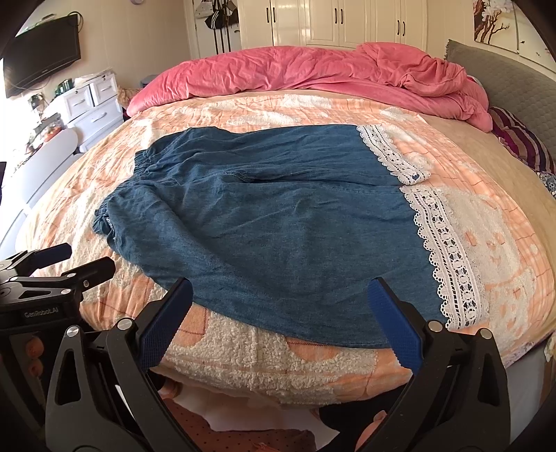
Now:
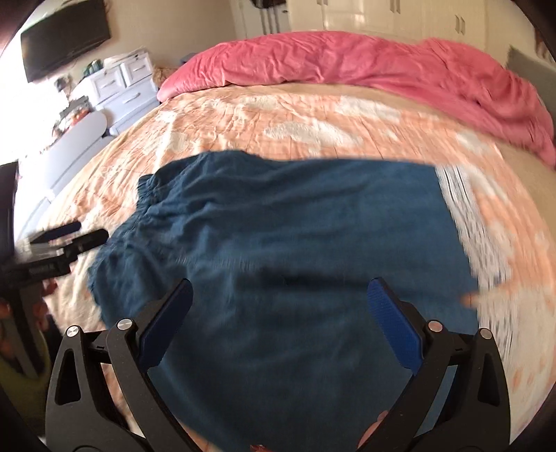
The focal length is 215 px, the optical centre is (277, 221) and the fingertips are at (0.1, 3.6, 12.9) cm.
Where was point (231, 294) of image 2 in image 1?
[219, 187]
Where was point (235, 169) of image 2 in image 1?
[211, 136]
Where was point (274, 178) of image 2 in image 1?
[238, 140]
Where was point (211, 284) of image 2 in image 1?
[205, 185]
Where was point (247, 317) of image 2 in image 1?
[231, 198]
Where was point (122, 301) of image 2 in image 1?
[134, 209]
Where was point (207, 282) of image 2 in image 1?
[201, 184]
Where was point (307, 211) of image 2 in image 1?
[263, 154]
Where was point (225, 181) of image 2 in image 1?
[205, 142]
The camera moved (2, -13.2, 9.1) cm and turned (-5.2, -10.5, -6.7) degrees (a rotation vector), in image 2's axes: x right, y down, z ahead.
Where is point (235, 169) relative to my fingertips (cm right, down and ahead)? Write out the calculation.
Same point in image 1: (211, 136)
Lens distortion: too large to triangulate
Estimated depth ≈ 26.3 cm
Right of the camera ≈ -5.3 cm
Down from the camera ≈ -6.6 cm
From the fingertips = (right, down, depth) - fingertips = (-5.3, -6.6, 26.3) - (0.1, 3.6, 12.9) = (-5.4, -10.2, 13.4) cm
Between the fingers? no
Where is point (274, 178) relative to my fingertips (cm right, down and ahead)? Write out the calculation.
Same point in image 1: (238, 140)
Lens distortion: too large to triangulate
Estimated depth ≈ 27.2 cm
Right of the camera ≈ -0.5 cm
Down from the camera ≈ -5.6 cm
From the fingertips = (right, down, depth) - fingertips = (-0.5, -5.6, 27.2) - (0.1, 3.6, 12.9) = (-0.6, -9.2, 14.3) cm
Between the fingers? no
